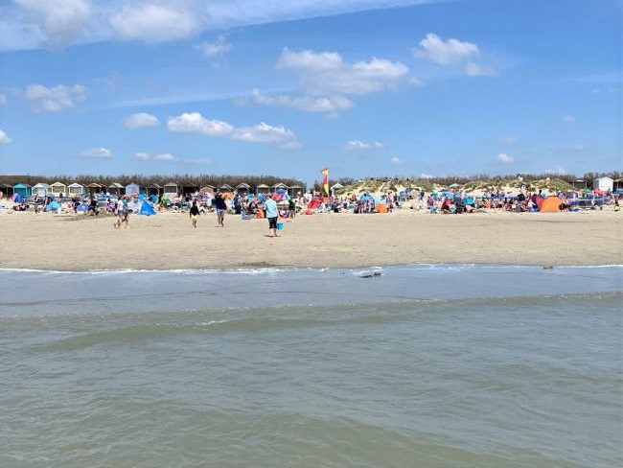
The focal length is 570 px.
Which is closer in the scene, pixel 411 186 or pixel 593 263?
pixel 593 263

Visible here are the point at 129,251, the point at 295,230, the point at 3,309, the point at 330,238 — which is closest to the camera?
the point at 3,309

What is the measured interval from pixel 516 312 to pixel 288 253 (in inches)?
269

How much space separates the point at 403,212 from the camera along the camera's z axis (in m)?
37.0

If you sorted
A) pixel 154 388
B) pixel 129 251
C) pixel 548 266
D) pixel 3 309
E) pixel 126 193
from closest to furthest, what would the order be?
pixel 154 388 < pixel 3 309 < pixel 548 266 < pixel 129 251 < pixel 126 193

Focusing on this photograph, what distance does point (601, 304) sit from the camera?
7.88m

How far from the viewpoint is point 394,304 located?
25.6 feet

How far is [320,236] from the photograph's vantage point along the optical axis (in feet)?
58.4

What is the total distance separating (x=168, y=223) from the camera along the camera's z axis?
2520cm

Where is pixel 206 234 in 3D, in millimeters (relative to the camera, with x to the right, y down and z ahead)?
(-3442, 16, 18672)

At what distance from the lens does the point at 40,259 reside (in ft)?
41.2

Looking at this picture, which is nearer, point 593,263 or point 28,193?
point 593,263

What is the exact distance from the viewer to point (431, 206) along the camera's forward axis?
3800 cm

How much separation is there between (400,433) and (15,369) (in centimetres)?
345

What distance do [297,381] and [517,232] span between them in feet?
52.6

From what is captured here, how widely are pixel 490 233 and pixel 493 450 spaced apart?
1601cm

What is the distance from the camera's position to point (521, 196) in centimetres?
3884

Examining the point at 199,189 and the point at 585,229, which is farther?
the point at 199,189

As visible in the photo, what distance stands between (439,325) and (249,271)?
5.07m

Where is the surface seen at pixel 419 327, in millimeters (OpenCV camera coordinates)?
(1247, 1081, 6586)

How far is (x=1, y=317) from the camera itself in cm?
697

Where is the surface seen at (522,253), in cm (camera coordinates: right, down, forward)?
(501, 47, 1348)

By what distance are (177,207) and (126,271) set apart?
3151 centimetres
